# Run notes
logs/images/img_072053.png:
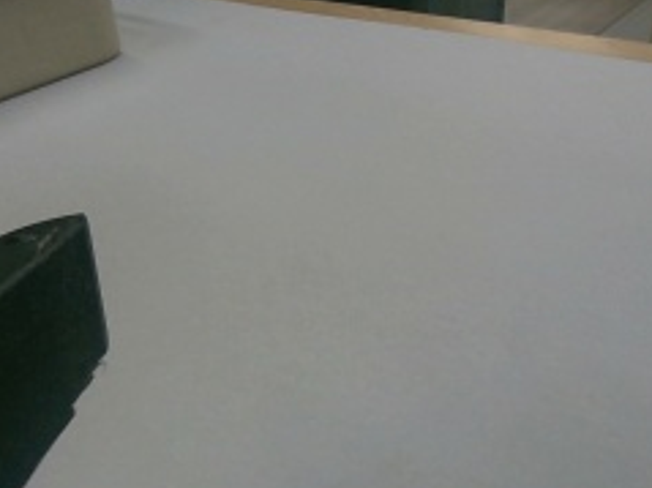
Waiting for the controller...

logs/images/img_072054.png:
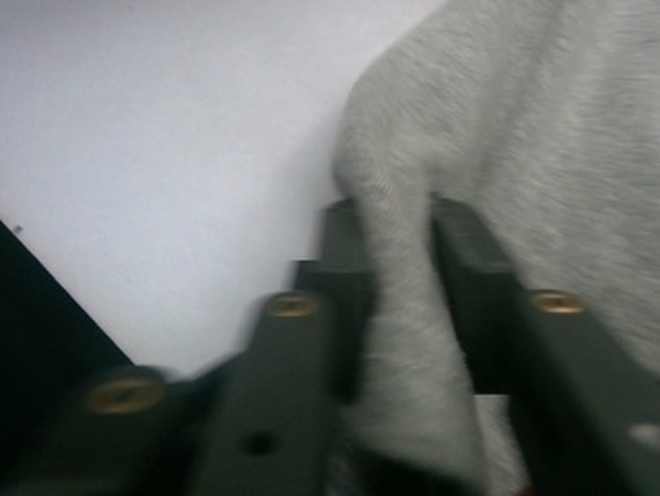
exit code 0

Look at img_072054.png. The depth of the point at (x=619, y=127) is 122 millimetres.
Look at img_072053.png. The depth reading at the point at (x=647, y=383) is 190 millimetres.
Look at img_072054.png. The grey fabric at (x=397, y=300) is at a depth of 83 millimetres.
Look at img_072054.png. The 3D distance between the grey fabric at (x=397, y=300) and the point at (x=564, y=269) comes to 44 millimetres.
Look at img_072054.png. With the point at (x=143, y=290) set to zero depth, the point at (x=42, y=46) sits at 34 millimetres.
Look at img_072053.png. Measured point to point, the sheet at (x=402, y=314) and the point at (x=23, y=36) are 367 millimetres apart.
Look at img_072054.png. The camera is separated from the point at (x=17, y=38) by 147 millimetres.
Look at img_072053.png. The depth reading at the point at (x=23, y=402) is 70 millimetres.
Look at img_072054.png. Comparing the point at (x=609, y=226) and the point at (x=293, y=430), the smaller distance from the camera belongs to the point at (x=293, y=430).
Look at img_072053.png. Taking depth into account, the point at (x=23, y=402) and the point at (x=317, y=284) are 182 millimetres apart.
